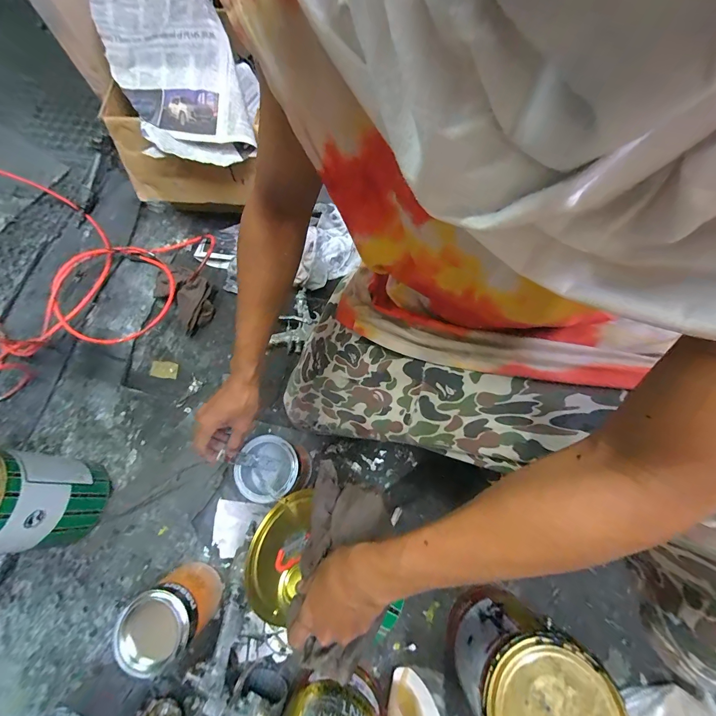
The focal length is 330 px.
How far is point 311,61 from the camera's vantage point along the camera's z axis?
0.702 feet

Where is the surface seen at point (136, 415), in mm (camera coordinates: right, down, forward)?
(-496, 130, 742)

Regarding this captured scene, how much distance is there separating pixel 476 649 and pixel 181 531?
0.551 metres

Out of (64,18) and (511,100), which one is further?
(64,18)

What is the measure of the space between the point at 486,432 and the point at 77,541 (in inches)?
31.68

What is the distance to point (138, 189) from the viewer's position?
749mm

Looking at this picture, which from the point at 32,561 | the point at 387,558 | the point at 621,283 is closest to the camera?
the point at 621,283

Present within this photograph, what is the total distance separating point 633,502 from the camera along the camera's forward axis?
19.6 centimetres

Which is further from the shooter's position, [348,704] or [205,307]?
[205,307]

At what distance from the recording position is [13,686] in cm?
59.4

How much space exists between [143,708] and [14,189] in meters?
1.280

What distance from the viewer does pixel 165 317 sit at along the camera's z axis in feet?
2.632

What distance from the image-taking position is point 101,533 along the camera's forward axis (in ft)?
2.163

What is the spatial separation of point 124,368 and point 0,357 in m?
0.330

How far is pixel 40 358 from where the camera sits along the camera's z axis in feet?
2.574

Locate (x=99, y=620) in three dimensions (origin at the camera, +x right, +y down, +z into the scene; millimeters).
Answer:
(-480, 487, 615)

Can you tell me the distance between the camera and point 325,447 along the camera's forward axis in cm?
69.9

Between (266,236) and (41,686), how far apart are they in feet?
2.913

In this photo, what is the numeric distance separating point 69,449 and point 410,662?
0.801 m

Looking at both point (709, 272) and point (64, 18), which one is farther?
point (64, 18)

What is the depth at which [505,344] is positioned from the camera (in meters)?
0.396

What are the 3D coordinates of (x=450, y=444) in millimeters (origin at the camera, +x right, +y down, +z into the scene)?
(111, 103, 396)

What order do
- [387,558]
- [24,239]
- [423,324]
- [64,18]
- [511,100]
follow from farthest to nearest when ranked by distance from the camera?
1. [24,239]
2. [64,18]
3. [423,324]
4. [387,558]
5. [511,100]
